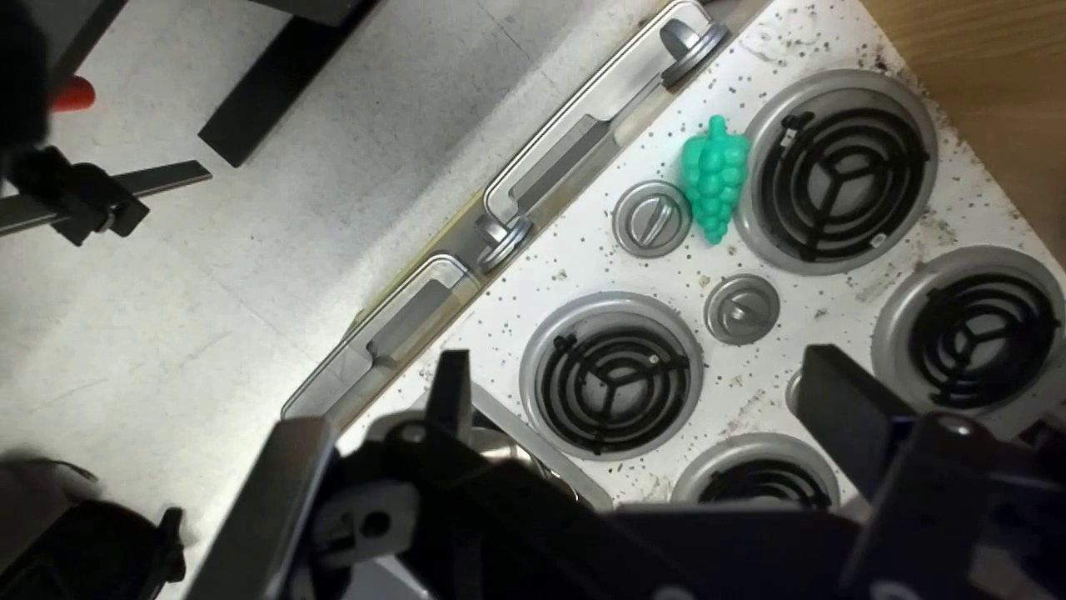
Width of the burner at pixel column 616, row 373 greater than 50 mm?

yes

